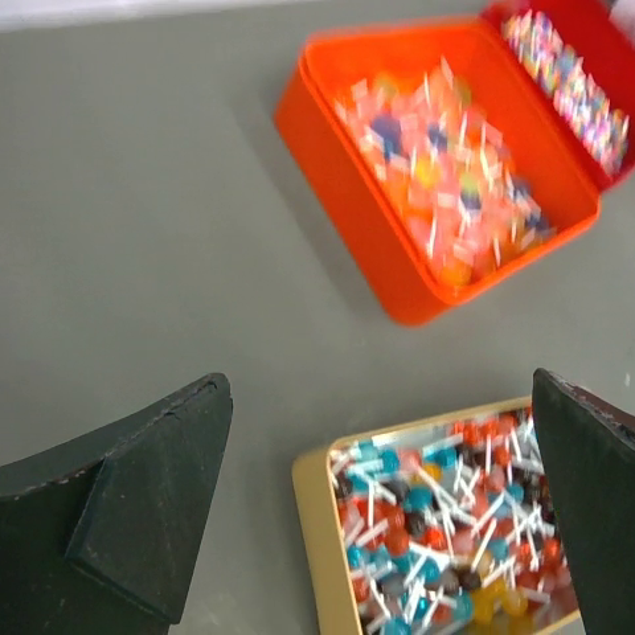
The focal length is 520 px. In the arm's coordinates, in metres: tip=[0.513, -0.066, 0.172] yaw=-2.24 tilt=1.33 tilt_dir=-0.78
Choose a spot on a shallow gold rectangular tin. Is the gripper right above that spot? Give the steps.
Shallow gold rectangular tin: at (311, 468)
Where the gripper would land: (262, 461)
Error right in the picture ≈ 0.019 m
Error up in the picture ≈ -0.007 m
Picture right, in the arm's axes = (cos(yaw), sin(yaw)) = (cos(-2.24), sin(-2.24)) = (-0.620, -0.784)
Picture up, in the arm's axes = (-sin(yaw), cos(yaw)) = (0.784, -0.620)
Move = error right × picture right + error up × picture up = 0.019 × (-0.620, -0.784) + (-0.007) × (0.784, -0.620) = (-0.017, -0.011) m
Target = tip + move = (0.513, -0.066) + (-0.017, -0.011) = (0.496, -0.077) m
Distance to move = √((-0.017)² + (-0.011)²) = 0.02025 m
Lined up (within 0.02 m)? 0.02025 ≥ 0.02, so no
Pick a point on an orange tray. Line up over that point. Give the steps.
Orange tray: at (340, 58)
Where the gripper would land: (262, 461)
Error right in the picture ≈ 0.016 m
Error up in the picture ≈ 0.259 m
Picture right, in the arm's axes = (cos(yaw), sin(yaw)) = (cos(-2.24), sin(-2.24)) = (-0.620, -0.784)
Picture up, in the arm's axes = (-sin(yaw), cos(yaw)) = (0.784, -0.620)
Move = error right × picture right + error up × picture up = 0.016 × (-0.620, -0.784) + 0.259 × (0.784, -0.620) = (0.193, -0.173) m
Target = tip + move = (0.513, -0.066) + (0.193, -0.173) = (0.706, -0.239) m
Distance to move = √(0.193² + (-0.173)²) = 0.259 m
Lined up already (within 0.02 m)? 0.259 ≥ 0.02, so no
